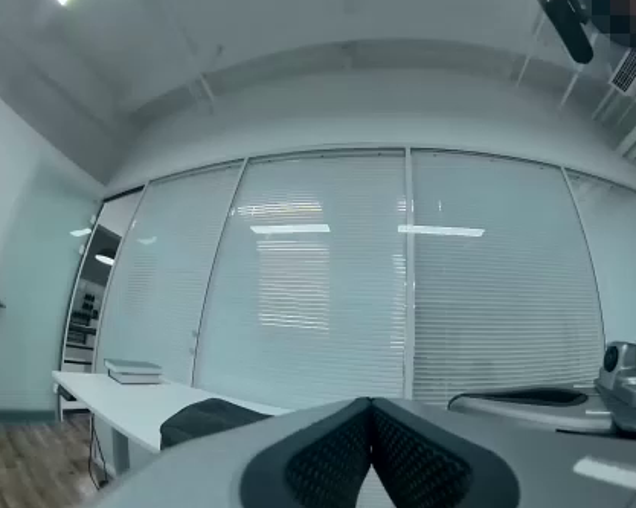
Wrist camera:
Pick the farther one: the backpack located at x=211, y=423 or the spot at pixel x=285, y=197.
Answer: the spot at pixel x=285, y=197
